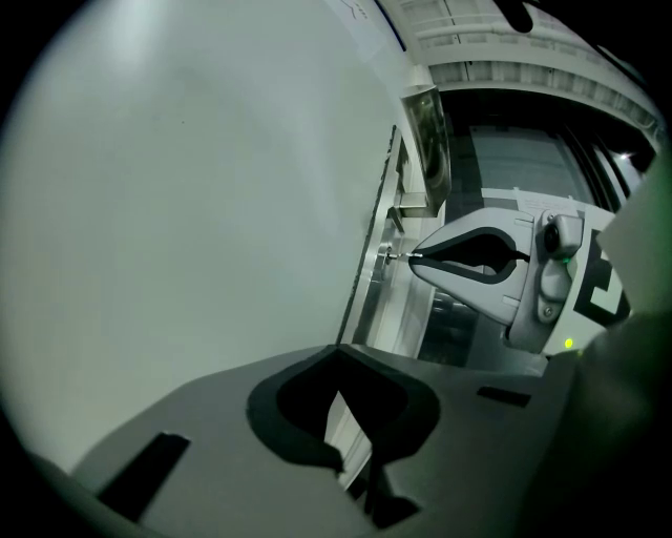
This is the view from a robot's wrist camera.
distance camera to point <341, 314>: 5.4 inches
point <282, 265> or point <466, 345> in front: Point <282, 265>
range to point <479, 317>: 16.7 inches
